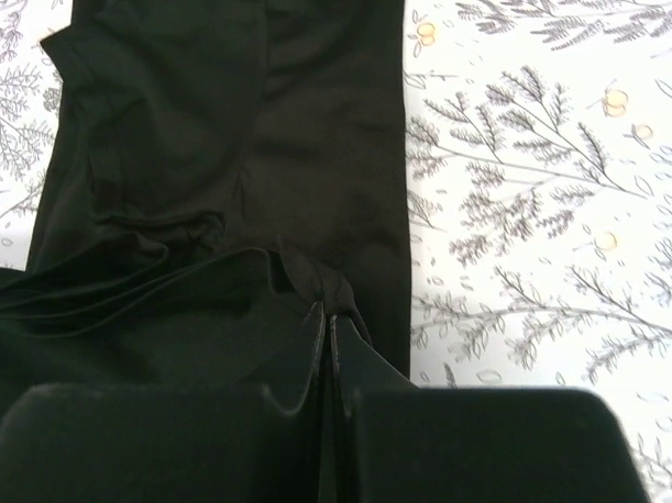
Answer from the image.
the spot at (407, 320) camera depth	206 millimeters.
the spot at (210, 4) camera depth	256 millimeters.
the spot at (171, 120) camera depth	245 millimeters.
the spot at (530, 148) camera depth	211 millimeters.
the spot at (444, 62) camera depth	227 millimeters.
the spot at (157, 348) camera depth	218 millimeters.
